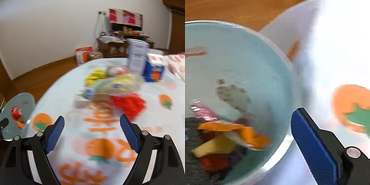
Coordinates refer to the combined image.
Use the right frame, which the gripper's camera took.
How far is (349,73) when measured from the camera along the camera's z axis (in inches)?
8.58

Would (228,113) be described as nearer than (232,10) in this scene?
Yes

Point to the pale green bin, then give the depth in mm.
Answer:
(269, 49), 241 mm

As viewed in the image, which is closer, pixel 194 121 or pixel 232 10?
pixel 194 121

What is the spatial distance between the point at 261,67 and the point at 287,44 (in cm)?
15.6

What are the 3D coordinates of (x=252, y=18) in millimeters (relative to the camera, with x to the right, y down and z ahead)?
(-143, -453, 1217)

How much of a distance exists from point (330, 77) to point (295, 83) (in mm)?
38

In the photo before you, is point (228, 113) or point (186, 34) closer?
point (186, 34)

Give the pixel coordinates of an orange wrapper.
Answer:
(239, 133)

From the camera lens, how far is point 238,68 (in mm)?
304

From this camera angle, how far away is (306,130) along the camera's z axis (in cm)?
10.2

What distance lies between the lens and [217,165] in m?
0.32

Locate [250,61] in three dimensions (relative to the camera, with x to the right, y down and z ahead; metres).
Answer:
(-0.036, -0.042, 0.276)

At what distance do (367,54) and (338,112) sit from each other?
10.0 centimetres

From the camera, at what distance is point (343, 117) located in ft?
0.61

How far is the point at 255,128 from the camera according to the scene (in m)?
0.34

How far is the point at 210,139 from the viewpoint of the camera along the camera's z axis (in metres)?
0.30

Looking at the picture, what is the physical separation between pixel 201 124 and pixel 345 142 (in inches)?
8.69

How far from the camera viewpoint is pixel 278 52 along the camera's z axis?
0.23 m
